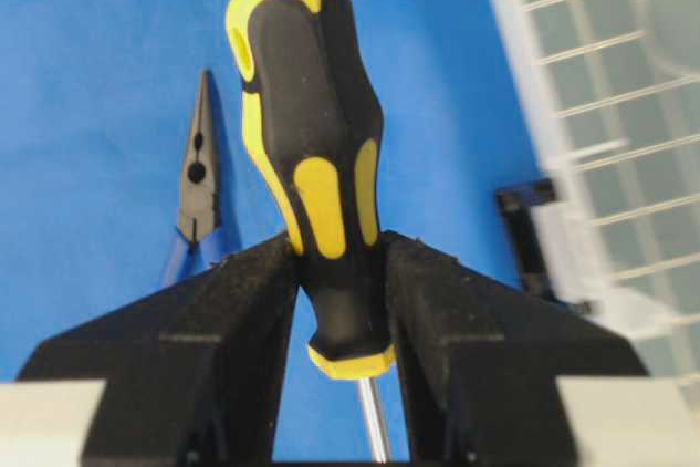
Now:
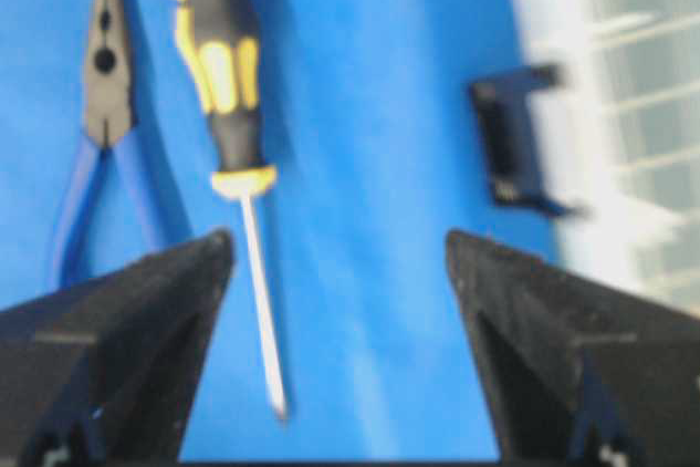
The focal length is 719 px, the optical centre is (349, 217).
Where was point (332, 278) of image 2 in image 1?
hidden
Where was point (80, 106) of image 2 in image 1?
[175, 208]
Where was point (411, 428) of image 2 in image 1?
out of view
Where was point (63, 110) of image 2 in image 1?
[162, 211]
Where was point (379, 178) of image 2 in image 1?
hidden
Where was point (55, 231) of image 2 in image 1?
hidden
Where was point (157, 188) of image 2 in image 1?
hidden
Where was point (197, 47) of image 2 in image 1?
[268, 165]
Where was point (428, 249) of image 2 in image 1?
hidden
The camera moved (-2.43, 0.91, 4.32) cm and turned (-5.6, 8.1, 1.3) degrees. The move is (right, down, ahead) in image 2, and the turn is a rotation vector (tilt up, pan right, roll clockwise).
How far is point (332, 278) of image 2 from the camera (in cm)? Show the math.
In image 1: hidden, so can't triangulate
Depth by eye ≈ 28.3 cm
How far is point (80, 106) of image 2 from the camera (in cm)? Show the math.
In image 1: (175, 208)
Lens distortion: small
With the camera's turn undone = (175, 208) rotated by (5.6, -8.1, -1.3) degrees = (60, 141)
Shift in y = 141 - 106 = 35 px
Pixels from centre = 141 - 217 = -76 px
Depth = (focal length * move down - pixels from centre * move ahead) / shift = (719 * 0.91 - (-76) * 4.32) / 35 = (654.29 - (-328.32)) / 35 = 982.61 / 35 = 28.1 cm
